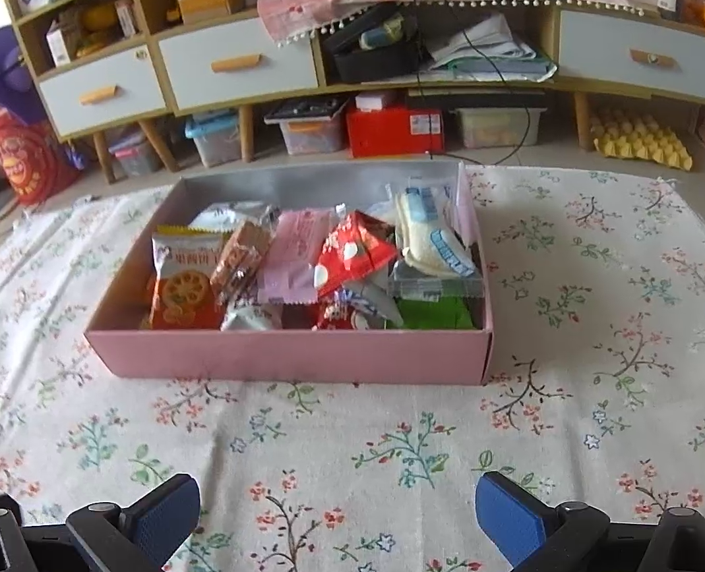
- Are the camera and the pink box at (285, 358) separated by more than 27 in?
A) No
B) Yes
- A
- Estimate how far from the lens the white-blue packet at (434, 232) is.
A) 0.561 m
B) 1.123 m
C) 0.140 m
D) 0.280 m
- D
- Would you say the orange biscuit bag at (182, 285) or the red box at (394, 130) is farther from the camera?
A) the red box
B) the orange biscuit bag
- A
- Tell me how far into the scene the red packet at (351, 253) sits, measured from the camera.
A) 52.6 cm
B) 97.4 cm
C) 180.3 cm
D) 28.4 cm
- D
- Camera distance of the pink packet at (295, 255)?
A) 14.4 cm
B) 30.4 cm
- B
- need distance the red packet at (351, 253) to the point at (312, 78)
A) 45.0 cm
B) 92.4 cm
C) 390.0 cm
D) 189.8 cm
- B
